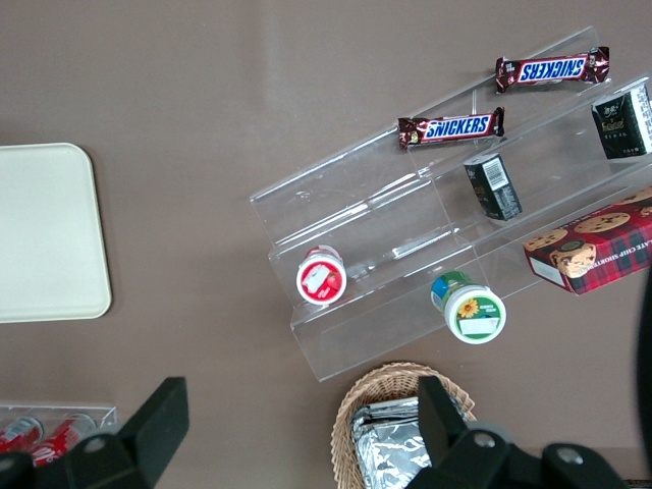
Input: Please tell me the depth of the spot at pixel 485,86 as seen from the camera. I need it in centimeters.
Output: 53.2 cm.
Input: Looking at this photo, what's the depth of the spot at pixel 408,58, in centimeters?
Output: The spot at pixel 408,58 sits about 52.8 cm away.
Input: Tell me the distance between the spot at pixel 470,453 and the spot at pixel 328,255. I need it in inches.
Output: Best guess: 12.9 in.
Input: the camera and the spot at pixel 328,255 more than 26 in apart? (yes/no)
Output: No.
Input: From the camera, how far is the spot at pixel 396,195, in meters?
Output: Looks like 0.556 m.
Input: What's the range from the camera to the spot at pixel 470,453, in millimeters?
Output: Approximately 94 mm.
